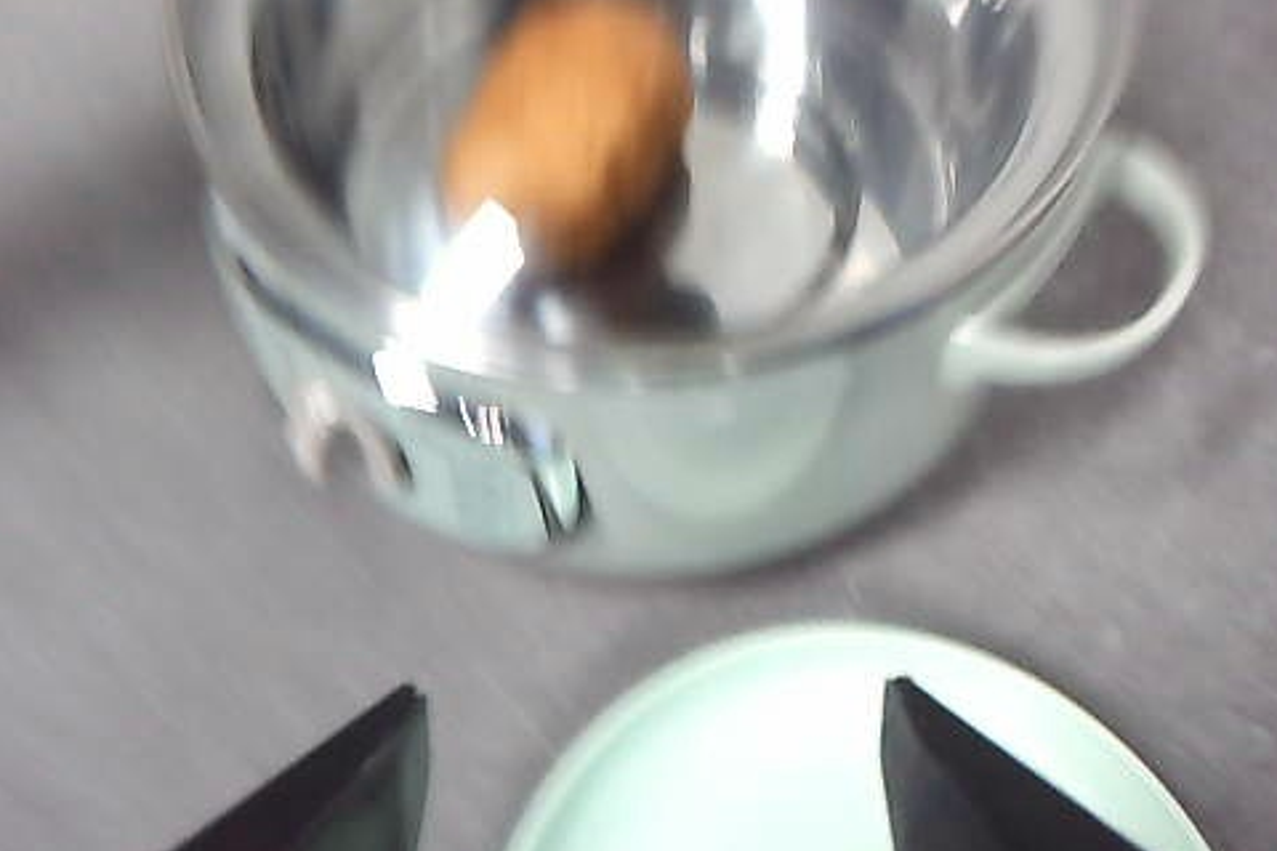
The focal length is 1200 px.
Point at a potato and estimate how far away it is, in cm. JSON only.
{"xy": [567, 134], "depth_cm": 33.1}
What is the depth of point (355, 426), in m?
0.295
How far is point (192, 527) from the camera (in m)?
0.394
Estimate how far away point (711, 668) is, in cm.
34.3
